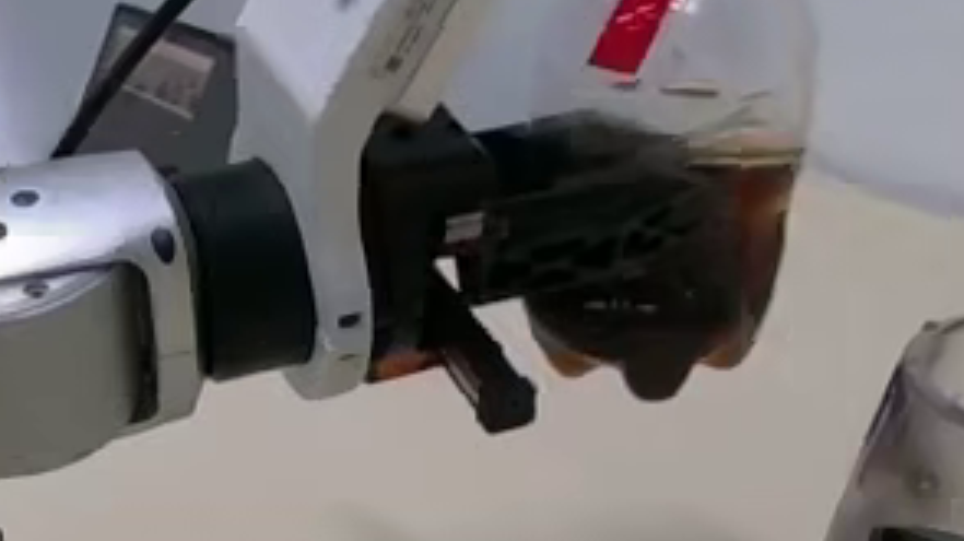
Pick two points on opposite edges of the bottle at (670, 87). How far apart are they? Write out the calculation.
True size ≈ 6.2 cm
Edges: (540, 80), (811, 95)
Apparent size = sqrt((811 - 540)^2 + (95 - 80)^2) = 271 px
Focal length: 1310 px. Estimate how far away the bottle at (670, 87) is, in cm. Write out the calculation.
Distance from the camera = focal length * true size / apparent size = 1310 * 6.2 / 271 = 30.0 cm
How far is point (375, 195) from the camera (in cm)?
28.0
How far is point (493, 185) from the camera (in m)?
0.292
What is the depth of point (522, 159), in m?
0.302
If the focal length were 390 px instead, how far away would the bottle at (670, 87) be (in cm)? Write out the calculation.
Distance from the camera = focal length * true size / apparent size = 390 * 6.2 / 271 = 8.9 cm
